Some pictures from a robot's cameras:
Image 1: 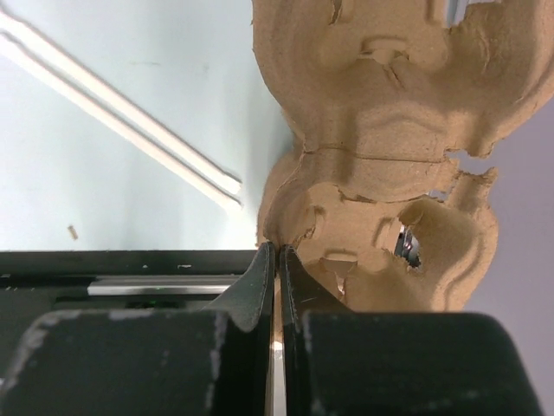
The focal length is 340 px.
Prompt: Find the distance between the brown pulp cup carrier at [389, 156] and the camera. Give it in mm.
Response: 125 mm.

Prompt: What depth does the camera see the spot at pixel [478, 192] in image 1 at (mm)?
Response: 136 mm.

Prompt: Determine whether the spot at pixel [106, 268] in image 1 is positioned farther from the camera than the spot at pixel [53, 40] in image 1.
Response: Yes.

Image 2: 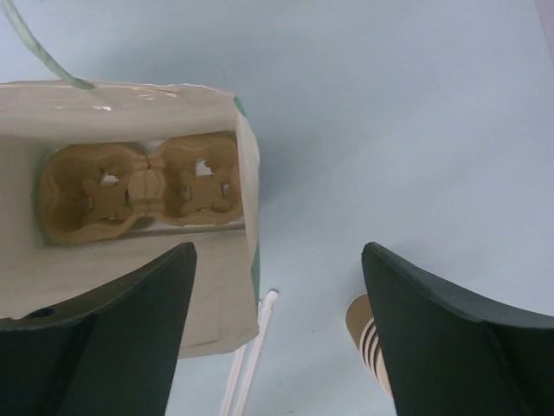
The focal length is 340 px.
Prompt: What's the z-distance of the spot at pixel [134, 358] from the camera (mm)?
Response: 89 mm.

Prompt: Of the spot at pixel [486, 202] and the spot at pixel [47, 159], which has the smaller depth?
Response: The spot at pixel [47, 159].

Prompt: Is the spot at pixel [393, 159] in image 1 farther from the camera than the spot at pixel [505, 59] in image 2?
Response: No.

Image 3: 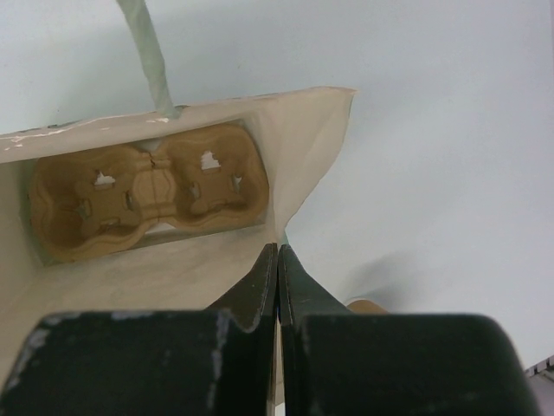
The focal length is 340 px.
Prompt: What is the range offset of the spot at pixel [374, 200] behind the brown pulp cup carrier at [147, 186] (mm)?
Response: 122 mm.

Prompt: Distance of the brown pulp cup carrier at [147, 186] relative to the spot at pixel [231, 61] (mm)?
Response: 163 mm.

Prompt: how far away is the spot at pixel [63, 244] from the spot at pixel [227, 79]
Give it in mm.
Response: 232 mm.

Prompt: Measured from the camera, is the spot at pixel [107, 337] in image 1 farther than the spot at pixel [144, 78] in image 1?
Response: No.

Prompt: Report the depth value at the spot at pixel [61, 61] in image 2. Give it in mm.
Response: 388 mm.

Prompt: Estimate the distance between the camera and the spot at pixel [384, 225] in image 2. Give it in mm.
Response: 453 mm.

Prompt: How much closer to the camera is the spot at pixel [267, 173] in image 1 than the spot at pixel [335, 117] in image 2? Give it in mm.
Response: 118 mm.

